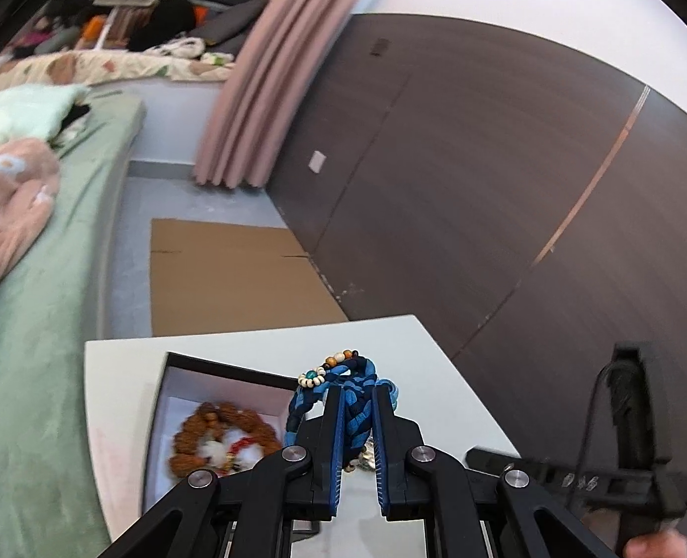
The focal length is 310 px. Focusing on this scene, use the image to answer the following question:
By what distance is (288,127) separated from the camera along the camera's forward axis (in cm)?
145.9

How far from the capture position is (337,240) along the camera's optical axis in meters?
1.183

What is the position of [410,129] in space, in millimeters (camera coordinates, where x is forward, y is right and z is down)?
(916, 215, -500)

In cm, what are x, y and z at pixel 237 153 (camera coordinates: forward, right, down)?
(137.6, -52.6, -63.3)

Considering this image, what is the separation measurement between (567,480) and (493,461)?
0.063 meters

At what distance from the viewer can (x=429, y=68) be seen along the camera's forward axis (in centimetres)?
84.9

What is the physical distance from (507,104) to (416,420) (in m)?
0.816

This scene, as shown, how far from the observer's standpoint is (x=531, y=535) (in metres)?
0.037

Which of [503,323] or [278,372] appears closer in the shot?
[278,372]

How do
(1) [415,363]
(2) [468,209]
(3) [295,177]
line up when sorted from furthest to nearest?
1. (3) [295,177]
2. (2) [468,209]
3. (1) [415,363]

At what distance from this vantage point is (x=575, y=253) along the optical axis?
21.15 inches

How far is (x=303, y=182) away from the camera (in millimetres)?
1396

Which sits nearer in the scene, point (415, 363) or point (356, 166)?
point (415, 363)

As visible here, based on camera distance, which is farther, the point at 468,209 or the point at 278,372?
the point at 468,209

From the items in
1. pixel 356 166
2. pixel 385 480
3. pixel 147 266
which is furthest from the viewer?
pixel 356 166

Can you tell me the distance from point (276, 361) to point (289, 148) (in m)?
1.487

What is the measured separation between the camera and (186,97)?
1.156m

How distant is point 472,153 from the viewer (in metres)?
0.747

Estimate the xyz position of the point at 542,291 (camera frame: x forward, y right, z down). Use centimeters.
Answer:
(59.8, 45.6, 1.7)

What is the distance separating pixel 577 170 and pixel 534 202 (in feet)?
0.475

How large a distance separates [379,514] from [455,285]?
2.203 ft

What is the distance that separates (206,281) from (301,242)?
21.11 inches

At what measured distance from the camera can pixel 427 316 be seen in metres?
0.852
